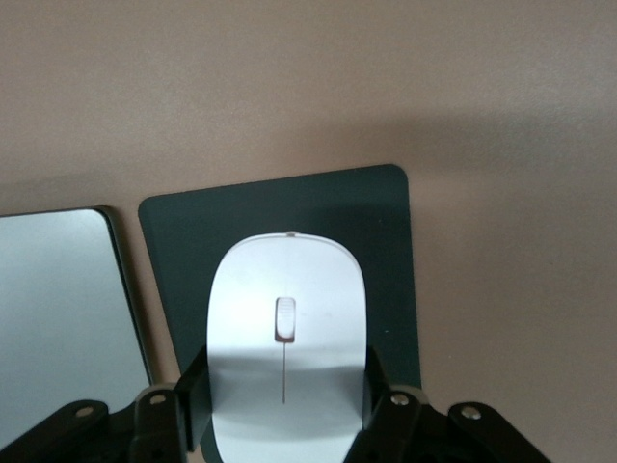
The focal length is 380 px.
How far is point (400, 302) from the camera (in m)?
0.239
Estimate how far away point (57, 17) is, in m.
0.201
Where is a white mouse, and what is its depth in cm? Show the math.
Position in the image: (285, 341)
Endpoints: (206, 347), (365, 347)
Span in pixels = 365 - 206 = 159 px
Real span ≈ 5.6 cm
Distance from the camera = focal length · real span / span in pixels = 380 · 5.6 / 159 = 13.4 cm
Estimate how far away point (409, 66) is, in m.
0.203
